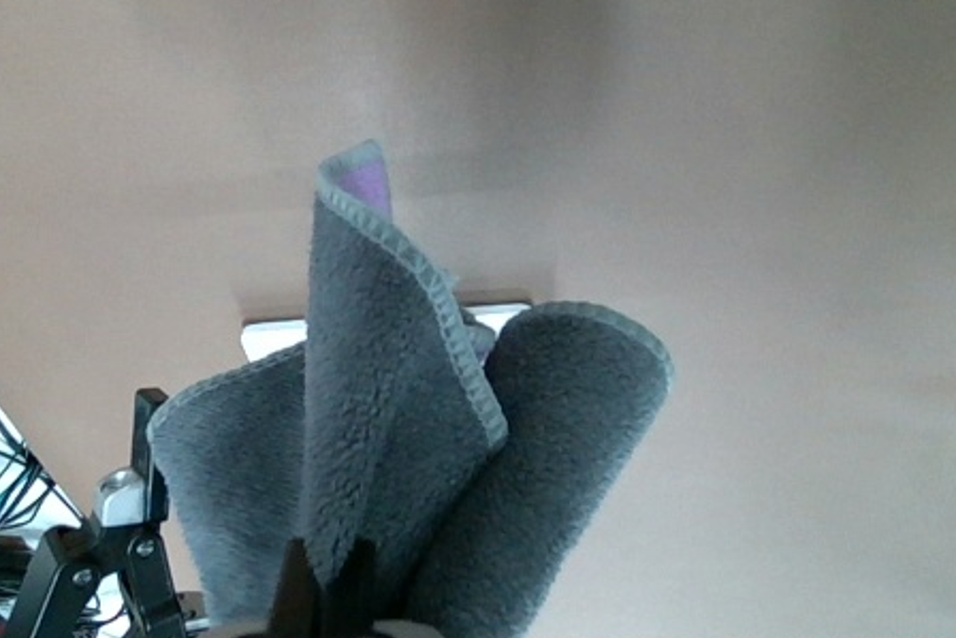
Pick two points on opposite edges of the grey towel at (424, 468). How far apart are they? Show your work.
Real span ~ 7.4 cm
Opposite edges: (263, 361), (560, 559)
Apparent span = sqrt((560 - 263)**2 + (559 - 361)**2) = 357 px
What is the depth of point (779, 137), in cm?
51.6
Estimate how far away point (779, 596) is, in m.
1.010
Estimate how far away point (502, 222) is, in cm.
57.6
